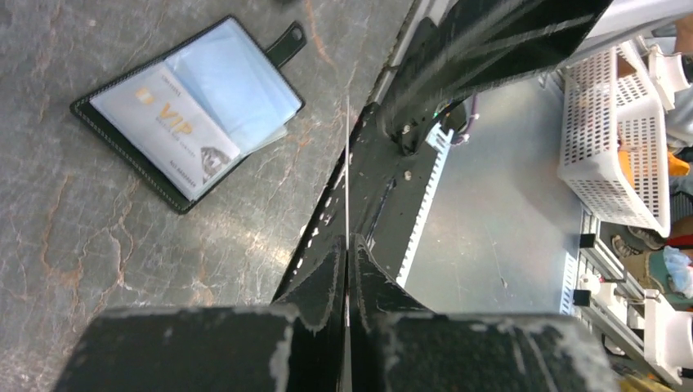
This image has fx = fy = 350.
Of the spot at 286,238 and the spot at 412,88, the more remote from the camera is the spot at 286,238.
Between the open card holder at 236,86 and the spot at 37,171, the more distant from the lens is the open card holder at 236,86.
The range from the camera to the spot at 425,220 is 0.43 m.
